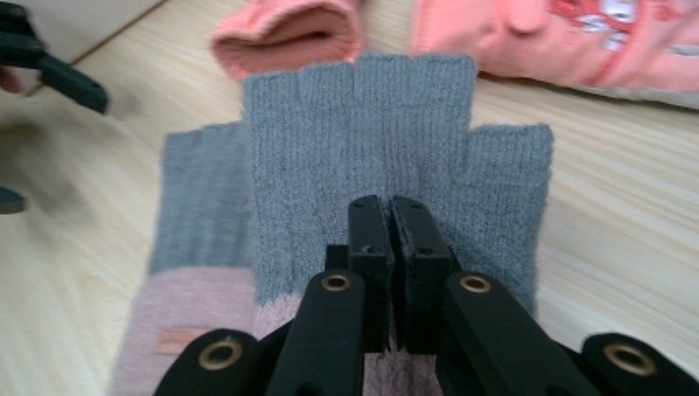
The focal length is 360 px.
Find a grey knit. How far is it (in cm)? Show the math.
Position in the image: (358, 127)
Opposite edges: (254, 177), (546, 184)
Size in pixels = √((546 − 254)² + (184 − 177)²) = 292 px
Physical size ≈ 9.8 cm
Depth = focal length × physical size / size in pixels = 360 × 9.8 / 292 = 12.1 cm
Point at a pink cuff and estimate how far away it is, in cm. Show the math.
Position in the image: (282, 35)
Opposite edges: (214, 45), (358, 21)
Size in pixels = √((358 − 214)² + (45 − 21)²) = 146 px
Physical size ≈ 9.1 cm
Depth = focal length × physical size / size in pixels = 360 × 9.1 / 146 = 22.4 cm
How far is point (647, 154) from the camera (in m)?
0.18
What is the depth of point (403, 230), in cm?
8.7
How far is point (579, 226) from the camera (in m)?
0.17
